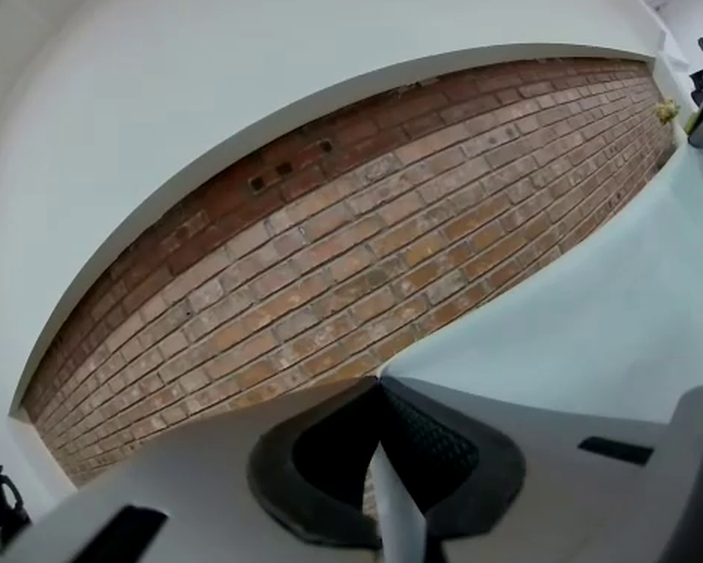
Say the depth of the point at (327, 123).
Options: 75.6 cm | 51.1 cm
51.1 cm
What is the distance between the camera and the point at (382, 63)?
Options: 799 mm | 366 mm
366 mm
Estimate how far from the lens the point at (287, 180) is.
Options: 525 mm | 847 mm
525 mm
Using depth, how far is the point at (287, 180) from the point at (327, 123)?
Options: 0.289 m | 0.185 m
0.185 m
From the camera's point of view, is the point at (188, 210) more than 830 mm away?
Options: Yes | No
No
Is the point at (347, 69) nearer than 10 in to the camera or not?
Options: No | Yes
No
